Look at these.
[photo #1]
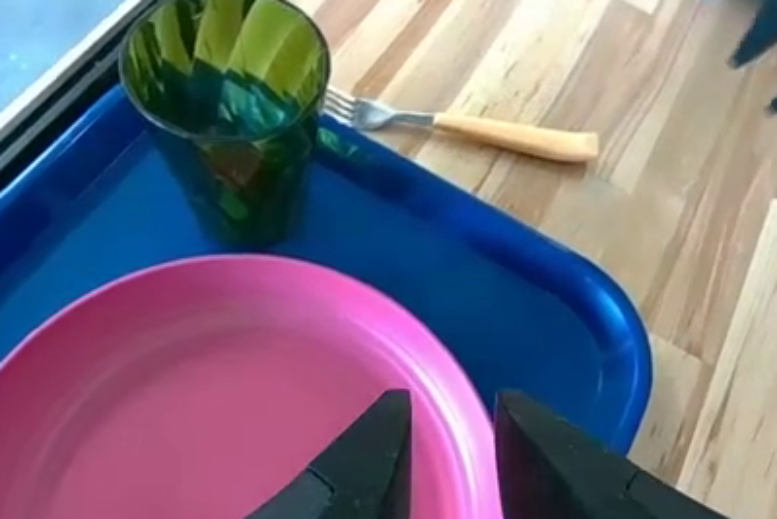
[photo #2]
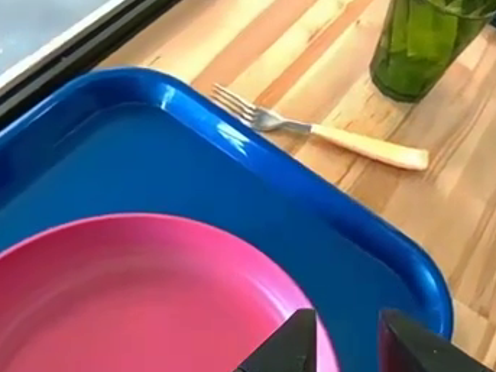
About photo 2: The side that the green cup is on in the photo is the right.
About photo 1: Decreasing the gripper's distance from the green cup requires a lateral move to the left.
